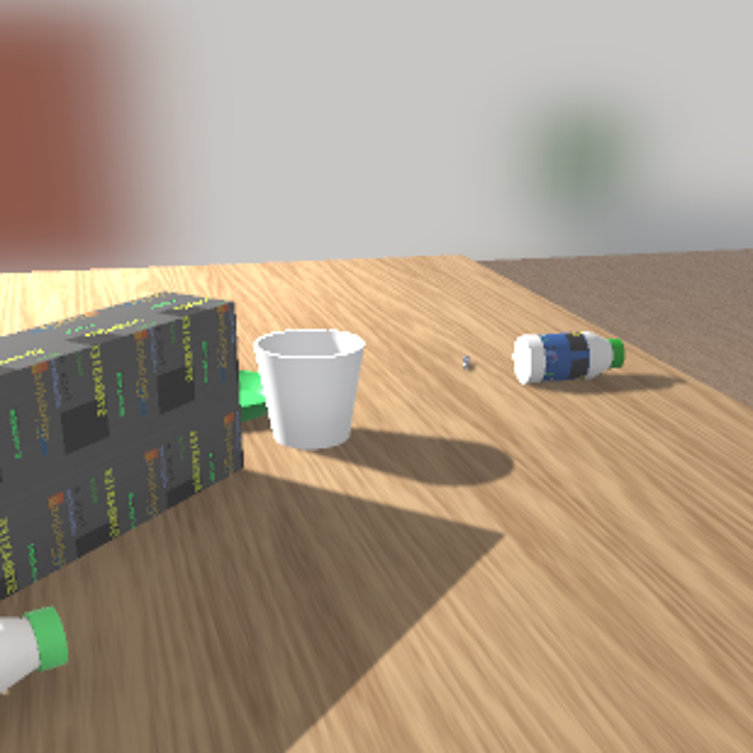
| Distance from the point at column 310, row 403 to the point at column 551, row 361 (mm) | 275 |
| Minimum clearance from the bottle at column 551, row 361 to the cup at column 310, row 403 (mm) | 197 |
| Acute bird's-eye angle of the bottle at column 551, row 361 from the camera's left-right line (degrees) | 14 |
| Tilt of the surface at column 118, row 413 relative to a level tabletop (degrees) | 90 |
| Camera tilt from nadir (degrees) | 73 |
